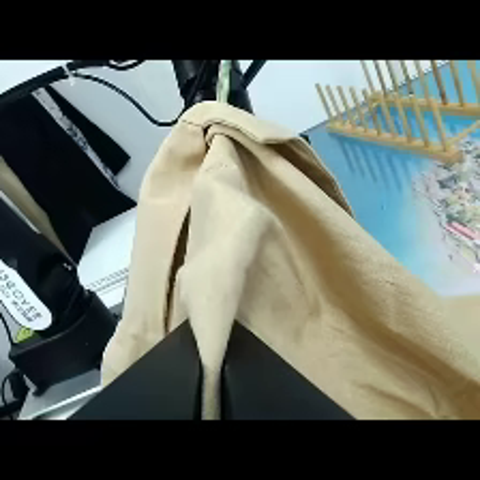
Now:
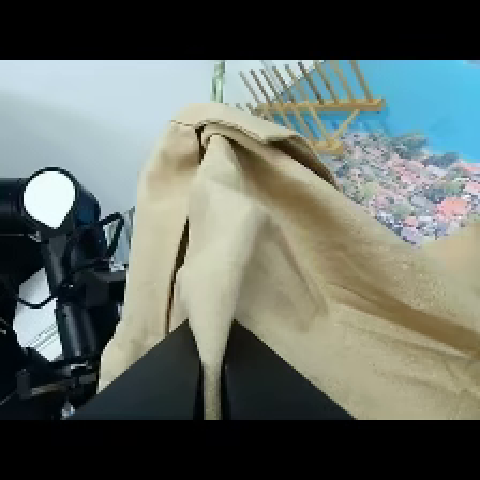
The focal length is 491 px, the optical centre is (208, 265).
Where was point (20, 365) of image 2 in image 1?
[78, 306]
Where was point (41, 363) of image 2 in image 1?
[98, 309]
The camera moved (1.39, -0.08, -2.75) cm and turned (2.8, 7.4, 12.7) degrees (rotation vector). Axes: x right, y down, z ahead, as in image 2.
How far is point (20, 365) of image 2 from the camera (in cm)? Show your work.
Same point in image 1: (78, 306)
Lens distortion: small
Corrected for the turn = (78, 306) rotated by (-2.8, -7.4, -12.7) degrees = (22, 369)
Disparity in y = 369 − 365 = 4 px, too small to triangulate
Depth ≈ 70.2 cm
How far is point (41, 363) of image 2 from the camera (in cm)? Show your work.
Same point in image 1: (98, 309)
Lens distortion: small
Corrected for the turn = (98, 309) rotated by (-2.8, -7.4, -12.7) degrees = (44, 367)
Disparity in y = 367 − 363 = 4 px, too small to triangulate
Depth ≈ 72.3 cm
